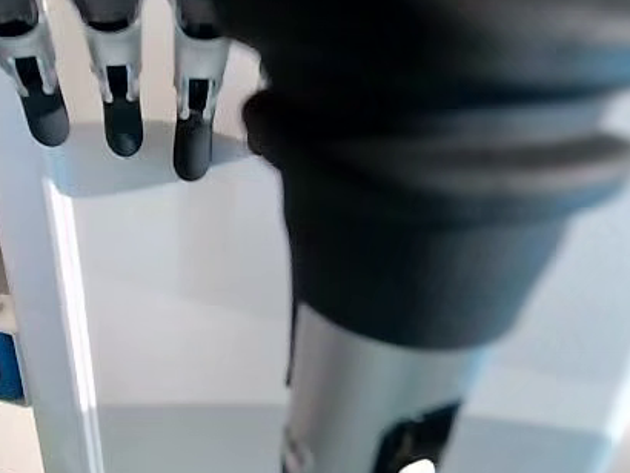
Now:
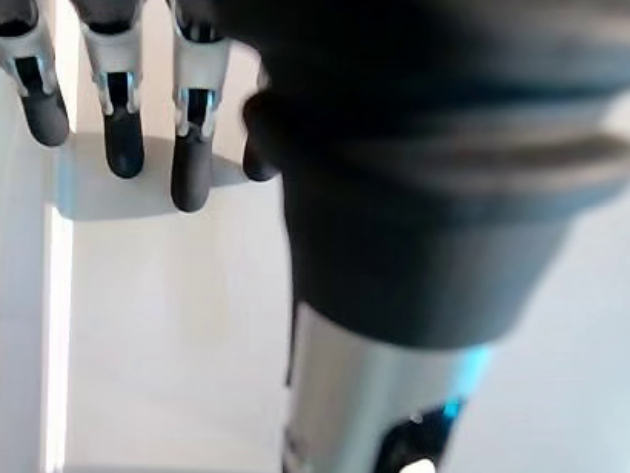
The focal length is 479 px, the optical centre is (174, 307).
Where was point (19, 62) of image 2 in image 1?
on the gripper
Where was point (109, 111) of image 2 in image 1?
moved
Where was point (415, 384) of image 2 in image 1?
on the gripper
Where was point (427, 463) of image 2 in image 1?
on the gripper
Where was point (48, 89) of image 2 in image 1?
on the gripper
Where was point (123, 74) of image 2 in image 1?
moved
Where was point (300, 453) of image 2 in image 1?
on the gripper
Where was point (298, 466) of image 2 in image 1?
on the gripper
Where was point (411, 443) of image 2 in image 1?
on the gripper
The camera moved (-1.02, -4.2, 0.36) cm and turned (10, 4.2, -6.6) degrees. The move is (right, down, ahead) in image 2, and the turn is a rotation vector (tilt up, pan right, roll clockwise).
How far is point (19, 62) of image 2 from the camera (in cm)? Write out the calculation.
In image 1: it moves with the camera, so can't triangulate
Estimated depth ≈ 13.4 cm
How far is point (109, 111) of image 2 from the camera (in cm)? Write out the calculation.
In image 1: it moved, so can't triangulate
Estimated depth ≈ 15.9 cm
